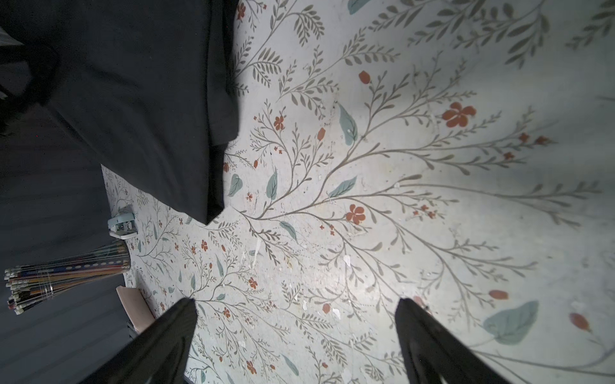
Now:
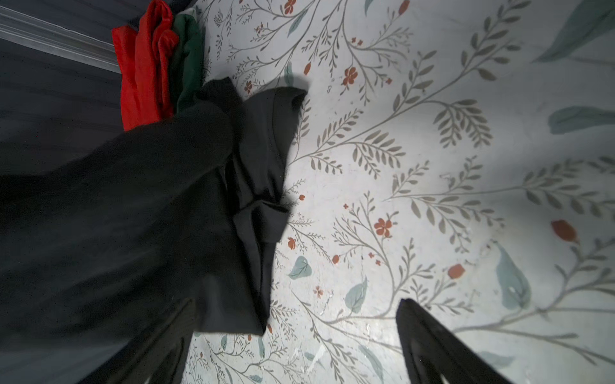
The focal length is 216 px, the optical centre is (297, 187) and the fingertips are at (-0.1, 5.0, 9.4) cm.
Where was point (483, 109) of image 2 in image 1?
[317, 10]
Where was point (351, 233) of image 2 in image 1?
[261, 137]
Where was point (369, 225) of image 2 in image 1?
[271, 125]
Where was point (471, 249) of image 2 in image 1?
[326, 113]
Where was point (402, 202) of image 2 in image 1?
[286, 98]
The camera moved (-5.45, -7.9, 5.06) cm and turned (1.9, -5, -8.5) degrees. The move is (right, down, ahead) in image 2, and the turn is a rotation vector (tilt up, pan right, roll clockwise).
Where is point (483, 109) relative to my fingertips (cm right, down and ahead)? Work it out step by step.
Same point in image 1: (317, 10)
Lens distortion: small
Corrected for the turn = (317, 10) rotated by (-1.9, 5, 8.5) degrees = (361, 25)
Disparity in x = 361 − 483 = -122 px
Pixels from centre = 361 − 297 = 64 px
Depth = (focal length × move right − pixels from centre × move ahead) ÷ disparity = (216 × (-5.45) − 64 × 5.06) ÷ (-122) = (-1177.2 − 323.84) ÷ (-122) = -1501.04 ÷ (-122) = 12.3 cm
Right of the camera ≈ 10.6 cm
Down from the camera ≈ -4.2 cm
From the fingertips = (right, down, depth) − fingertips = (10.6, -4.2, 12.3) − (-0.1, 5.0, 9.4) = (10.7, -9.2, 2.9) cm
Between the fingers? no
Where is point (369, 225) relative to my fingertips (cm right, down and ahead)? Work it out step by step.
Same point in image 1: (271, 125)
Lens distortion: small, but non-square pixels can throw off triangulation
Depth ≈ 16.6 cm
Right of the camera ≈ 5.6 cm
Down from the camera ≈ 2.7 cm
From the fingertips = (right, down, depth) − fingertips = (5.6, 2.7, 16.6) − (-0.1, 5.0, 9.4) = (5.7, -2.3, 7.2) cm
Between the fingers? no
